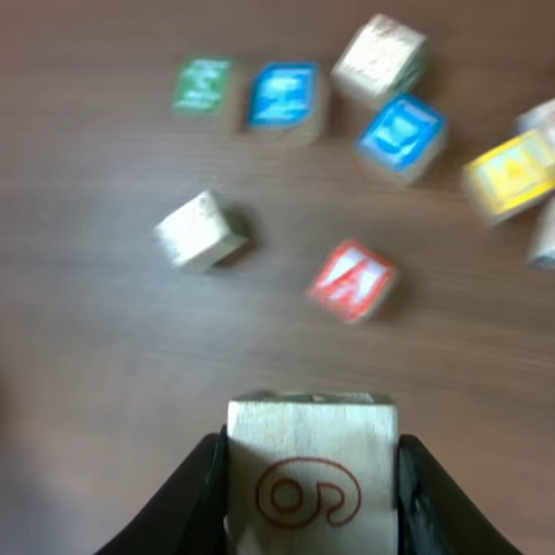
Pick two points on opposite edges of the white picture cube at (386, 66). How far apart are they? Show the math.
Actual span ≈ 4.1 cm
Opposite edges: (350, 43), (413, 84)
Span in pixels = √((413 - 350)² + (84 - 43)²) = 75 px
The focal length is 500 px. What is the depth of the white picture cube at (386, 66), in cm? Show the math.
Distance = focal length × actual span / span in pixels = 500 × 4.1 / 75 = 27.3 cm
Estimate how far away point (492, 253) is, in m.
0.267
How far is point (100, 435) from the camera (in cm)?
31.6
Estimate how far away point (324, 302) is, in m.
0.288
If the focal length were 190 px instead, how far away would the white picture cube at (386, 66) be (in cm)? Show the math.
Distance = focal length × actual span / span in pixels = 190 × 4.1 / 75 = 10.4 cm
